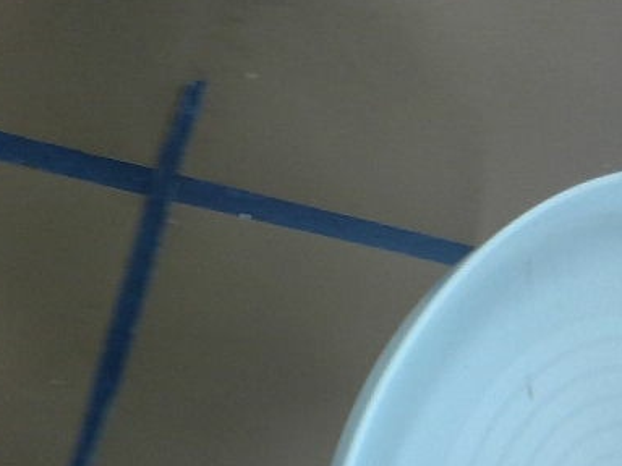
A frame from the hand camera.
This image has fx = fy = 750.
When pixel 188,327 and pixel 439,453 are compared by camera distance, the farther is pixel 188,327.
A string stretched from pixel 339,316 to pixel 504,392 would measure 106 millimetres.
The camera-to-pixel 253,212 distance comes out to 267 millimetres.
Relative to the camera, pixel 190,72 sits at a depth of 257 millimetres.
